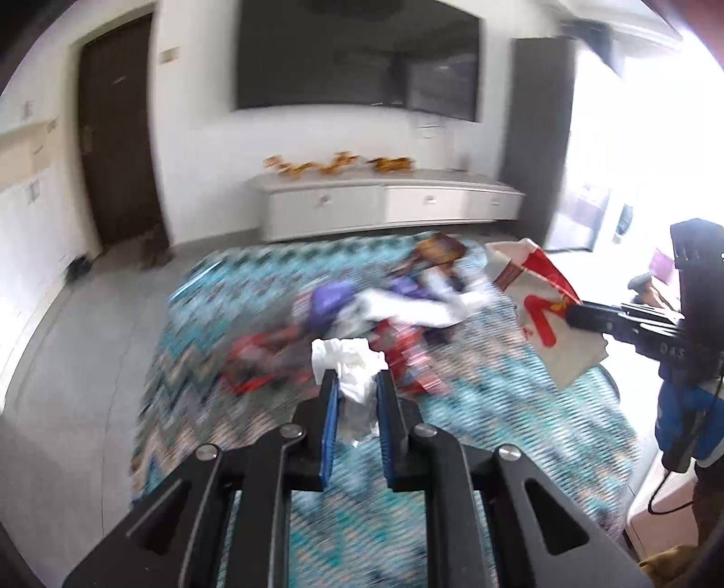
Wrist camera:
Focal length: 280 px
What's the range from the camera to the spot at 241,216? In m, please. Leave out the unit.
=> 1.473
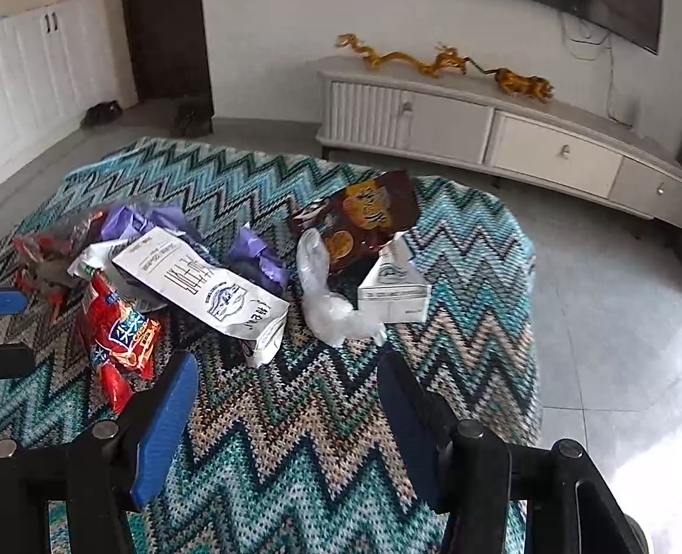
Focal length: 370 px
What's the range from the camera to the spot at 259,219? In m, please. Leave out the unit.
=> 0.372
